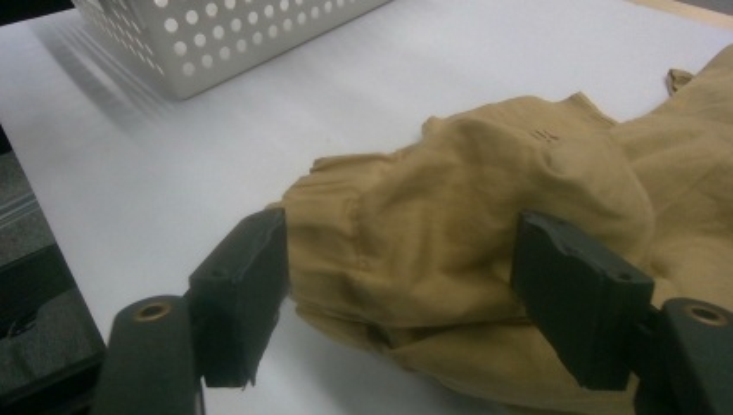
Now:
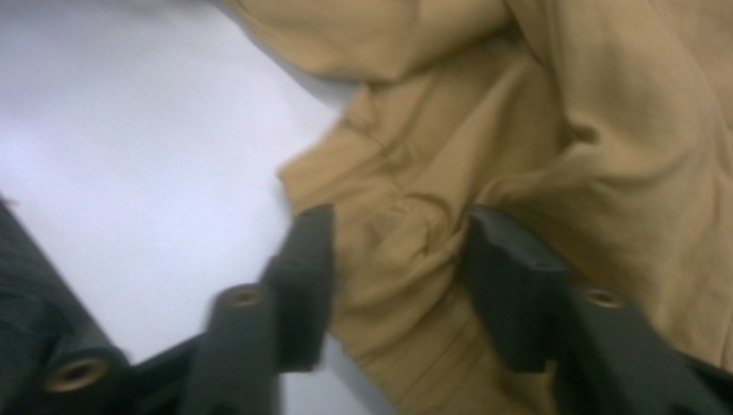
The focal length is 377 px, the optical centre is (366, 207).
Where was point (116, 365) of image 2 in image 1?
on the gripper
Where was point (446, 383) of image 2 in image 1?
out of view
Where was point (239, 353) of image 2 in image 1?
on the gripper
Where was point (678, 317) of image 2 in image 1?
out of view
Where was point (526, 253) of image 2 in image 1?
on the gripper
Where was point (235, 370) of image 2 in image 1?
on the gripper
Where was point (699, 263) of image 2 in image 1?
out of view
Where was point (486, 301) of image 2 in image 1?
on the gripper
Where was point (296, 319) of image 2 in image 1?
on the gripper
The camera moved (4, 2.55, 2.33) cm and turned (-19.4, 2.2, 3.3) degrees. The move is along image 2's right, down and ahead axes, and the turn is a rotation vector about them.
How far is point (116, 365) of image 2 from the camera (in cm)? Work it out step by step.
Same point in image 1: it moves with the camera, so can't triangulate
Depth by eye ≈ 5.7 cm
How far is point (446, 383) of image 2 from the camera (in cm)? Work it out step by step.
Same point in image 1: out of view, so can't triangulate
Depth by eye ≈ 9.8 cm
